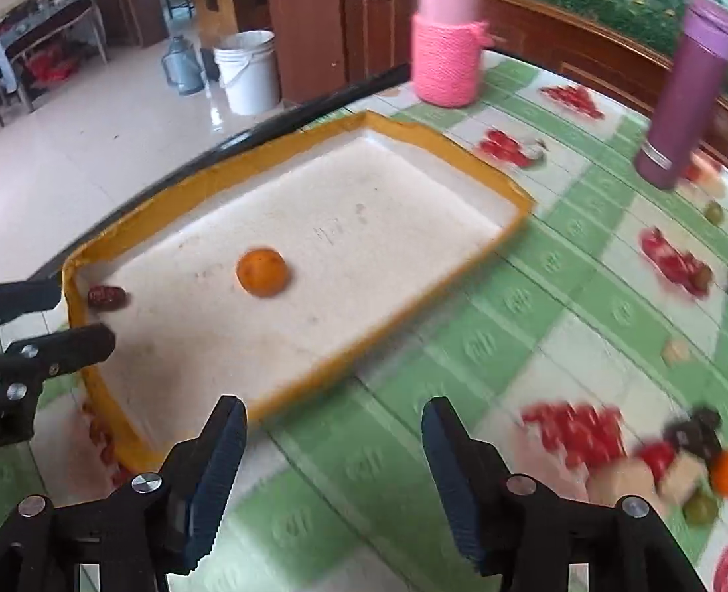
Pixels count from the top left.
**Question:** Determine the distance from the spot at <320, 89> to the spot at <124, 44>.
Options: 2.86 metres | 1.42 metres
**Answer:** 2.86 metres

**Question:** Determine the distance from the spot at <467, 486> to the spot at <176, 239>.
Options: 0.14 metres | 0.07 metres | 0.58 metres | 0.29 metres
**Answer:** 0.29 metres

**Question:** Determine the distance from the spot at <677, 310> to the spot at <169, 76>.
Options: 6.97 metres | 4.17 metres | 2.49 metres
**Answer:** 2.49 metres

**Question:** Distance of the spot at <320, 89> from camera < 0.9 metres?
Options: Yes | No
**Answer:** No

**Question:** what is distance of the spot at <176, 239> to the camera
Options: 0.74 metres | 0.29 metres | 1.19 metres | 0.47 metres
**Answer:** 0.29 metres

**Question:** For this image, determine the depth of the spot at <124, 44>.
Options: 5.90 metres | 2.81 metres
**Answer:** 2.81 metres

